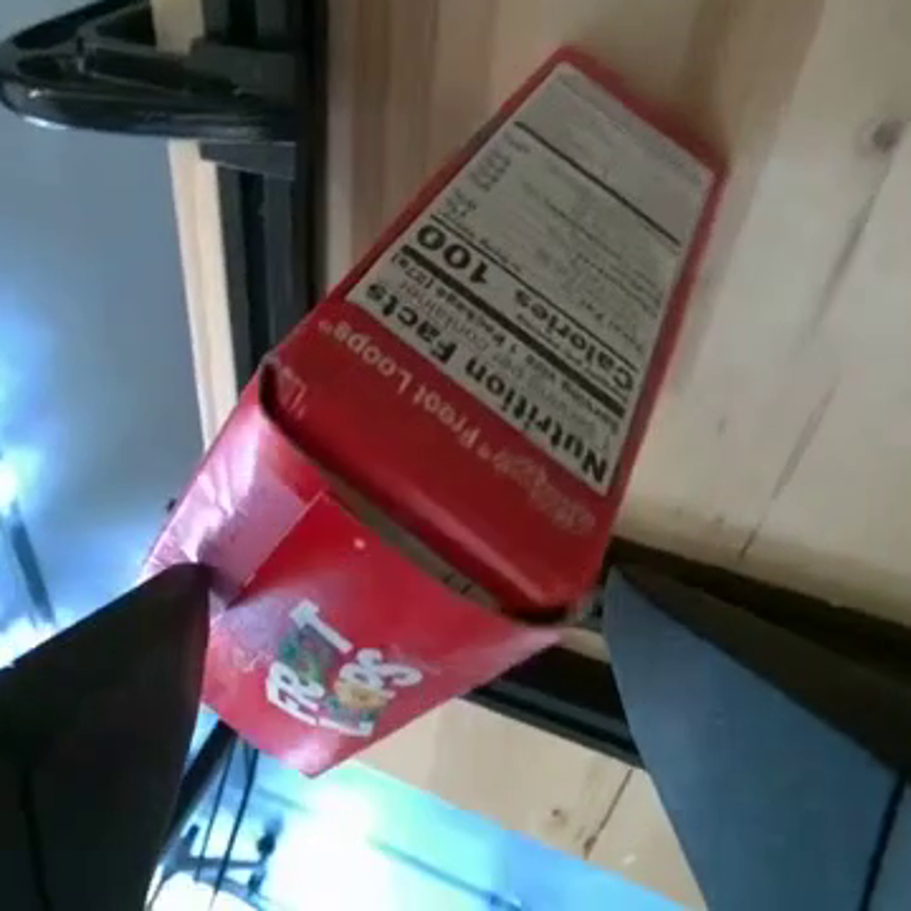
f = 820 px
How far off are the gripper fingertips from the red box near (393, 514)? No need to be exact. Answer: 3 cm
